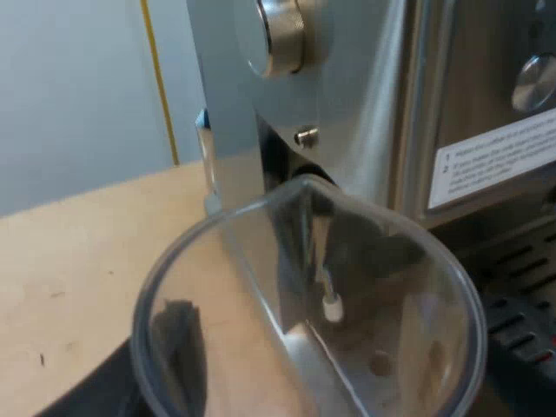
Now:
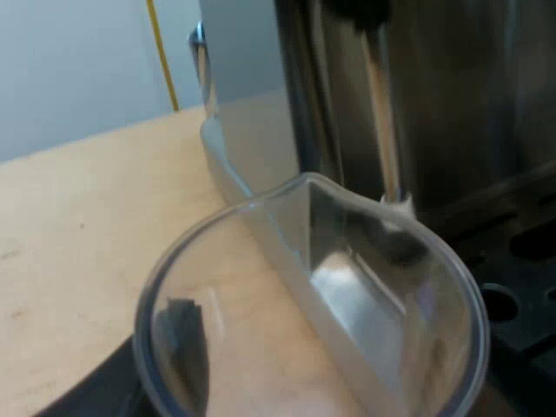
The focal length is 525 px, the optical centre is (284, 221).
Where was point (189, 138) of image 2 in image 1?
[191, 193]
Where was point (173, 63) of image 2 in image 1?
[166, 83]
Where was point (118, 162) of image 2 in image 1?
[134, 213]
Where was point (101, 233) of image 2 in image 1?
[126, 279]
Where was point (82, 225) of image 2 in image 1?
[110, 271]
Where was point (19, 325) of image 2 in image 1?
[72, 355]
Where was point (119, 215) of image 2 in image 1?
[139, 264]
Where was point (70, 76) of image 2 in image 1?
[73, 93]
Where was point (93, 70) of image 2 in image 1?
[94, 88]
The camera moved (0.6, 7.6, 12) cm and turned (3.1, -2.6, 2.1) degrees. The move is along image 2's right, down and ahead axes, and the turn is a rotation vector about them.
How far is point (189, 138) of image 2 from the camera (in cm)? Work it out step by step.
Same point in image 1: (191, 193)
Lens distortion: small
Corrected for the turn = (191, 193) rotated by (-3.1, 2.6, -2.1) degrees = (215, 224)
Shift in y = 224 - 138 = 86 px
Pixels from centre = 224 - 221 = 3 px
Depth = (focal length * move down - pixels from centre * move ahead) / shift = (525 * 7.6 - 3 * 12) / 86 = (3990 - 36) / 86 = 3954 / 86 = 46.0 cm
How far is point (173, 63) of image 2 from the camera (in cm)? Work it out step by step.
Same point in image 1: (166, 83)
Lens distortion: small
Corrected for the turn = (166, 83) rotated by (-3.1, 2.6, -2.1) degrees = (188, 118)
Shift in y = 118 - 63 = 55 px
Pixels from centre = 118 - 221 = -103 px
Depth = (focal length * move down - pixels from centre * move ahead) / shift = (525 * 7.6 - (-103) * 12) / 55 = (3990 - (-1236)) / 55 = 5226 / 55 = 95.0 cm
